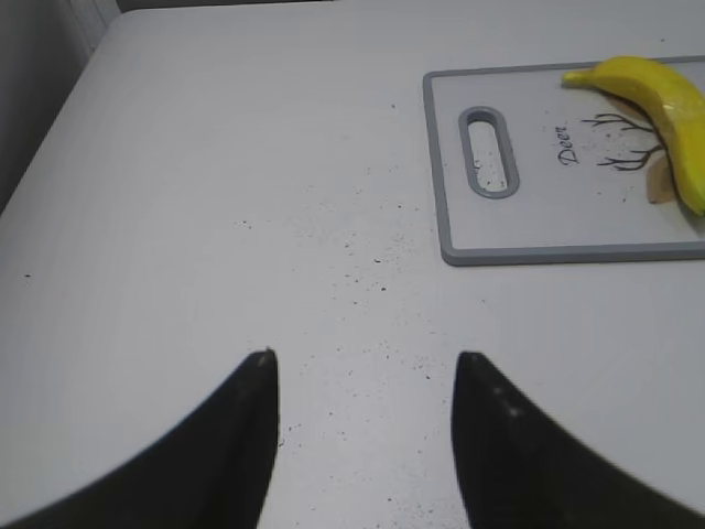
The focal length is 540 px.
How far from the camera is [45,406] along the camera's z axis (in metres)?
0.347

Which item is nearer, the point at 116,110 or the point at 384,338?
the point at 384,338

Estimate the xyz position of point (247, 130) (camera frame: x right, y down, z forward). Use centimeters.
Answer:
(-9.6, -10.5, 49.4)

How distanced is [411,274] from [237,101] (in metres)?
0.258

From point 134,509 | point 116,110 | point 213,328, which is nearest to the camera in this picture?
point 134,509

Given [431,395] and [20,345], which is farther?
[20,345]

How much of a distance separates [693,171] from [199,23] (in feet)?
1.671

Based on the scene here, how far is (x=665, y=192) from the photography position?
0.409m

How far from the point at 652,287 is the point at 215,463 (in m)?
0.364

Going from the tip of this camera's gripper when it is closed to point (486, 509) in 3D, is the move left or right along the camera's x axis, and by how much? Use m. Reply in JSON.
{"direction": "right", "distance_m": 0.021}

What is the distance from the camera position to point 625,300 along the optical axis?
0.362 meters

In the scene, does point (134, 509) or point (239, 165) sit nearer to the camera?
point (134, 509)

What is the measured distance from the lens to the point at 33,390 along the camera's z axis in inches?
13.97

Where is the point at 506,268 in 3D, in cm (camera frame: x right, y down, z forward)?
(10.9, 1.6, 38.5)

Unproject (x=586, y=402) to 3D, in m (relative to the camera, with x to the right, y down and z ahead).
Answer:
(0.138, 0.092, 0.322)

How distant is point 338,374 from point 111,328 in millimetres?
164

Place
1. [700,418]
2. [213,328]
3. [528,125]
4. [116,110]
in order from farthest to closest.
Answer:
[116,110] > [528,125] > [213,328] > [700,418]

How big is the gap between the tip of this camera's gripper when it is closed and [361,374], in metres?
0.228

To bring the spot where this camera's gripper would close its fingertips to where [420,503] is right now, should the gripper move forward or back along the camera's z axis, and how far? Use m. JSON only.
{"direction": "forward", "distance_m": 0.177}

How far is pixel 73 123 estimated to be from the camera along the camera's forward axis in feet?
1.708

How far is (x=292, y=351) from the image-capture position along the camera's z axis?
1.171ft

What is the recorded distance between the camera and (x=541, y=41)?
543mm

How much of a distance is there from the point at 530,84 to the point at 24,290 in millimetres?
454

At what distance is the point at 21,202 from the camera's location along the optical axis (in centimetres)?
46.2

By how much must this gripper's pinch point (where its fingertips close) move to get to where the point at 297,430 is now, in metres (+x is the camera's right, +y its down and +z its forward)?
(-0.036, 0.075, 0.205)

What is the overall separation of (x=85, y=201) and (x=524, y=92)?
394 millimetres

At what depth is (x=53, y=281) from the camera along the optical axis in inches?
16.06
